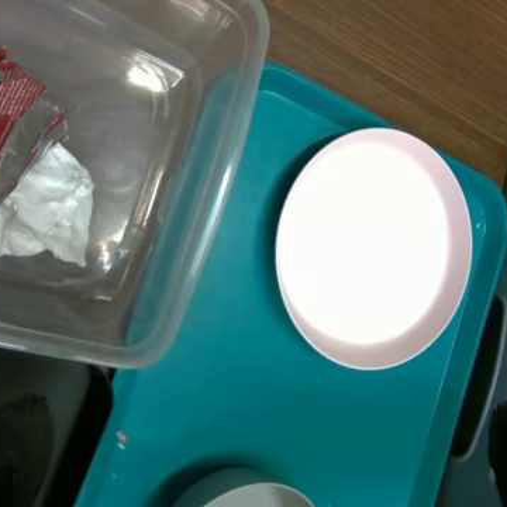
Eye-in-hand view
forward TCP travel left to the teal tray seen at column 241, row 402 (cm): 18.7
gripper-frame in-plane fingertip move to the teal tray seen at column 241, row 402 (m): left 0.024 / down 0.176
